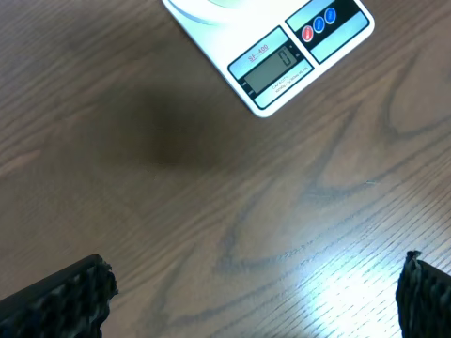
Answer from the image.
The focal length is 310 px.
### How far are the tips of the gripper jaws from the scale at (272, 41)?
256 mm

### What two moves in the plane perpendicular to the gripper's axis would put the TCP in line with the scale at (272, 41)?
15 mm right, 53 mm up

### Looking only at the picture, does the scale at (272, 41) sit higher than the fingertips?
yes

